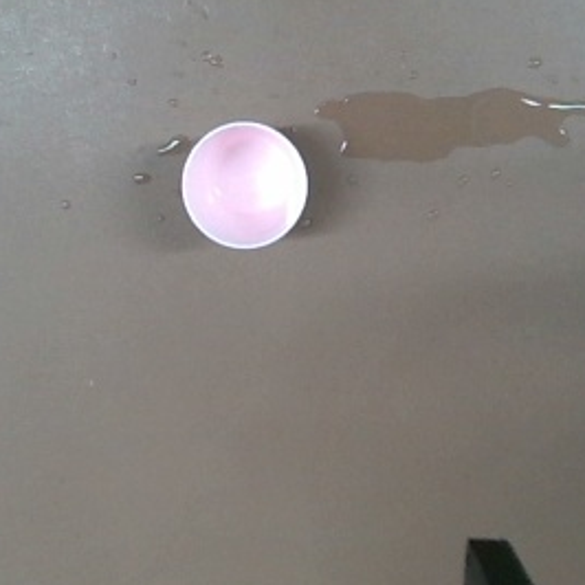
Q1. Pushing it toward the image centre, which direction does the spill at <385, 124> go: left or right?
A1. left

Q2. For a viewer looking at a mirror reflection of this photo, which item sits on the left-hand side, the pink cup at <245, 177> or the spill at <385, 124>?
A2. the spill

